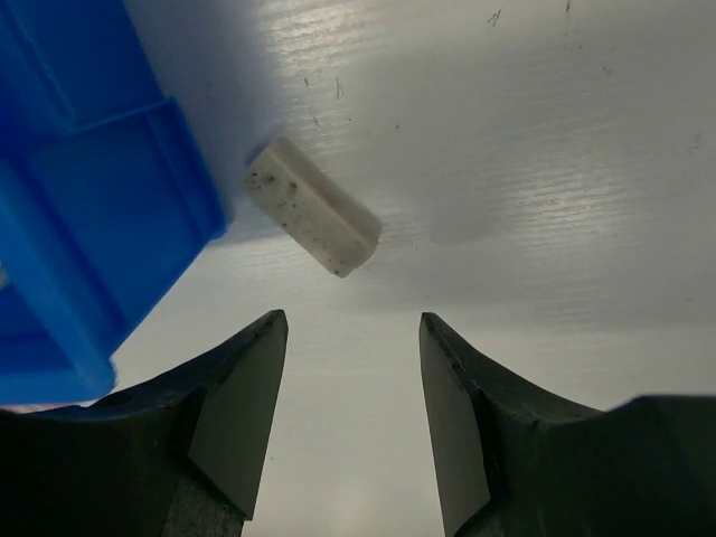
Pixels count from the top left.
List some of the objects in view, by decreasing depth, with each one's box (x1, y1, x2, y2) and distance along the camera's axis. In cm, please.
- beige rectangular block: [242, 139, 381, 277], 16.1 cm
- blue plastic bin: [0, 101, 226, 404], 11.0 cm
- blue plastic bin: [0, 0, 163, 153], 10.9 cm

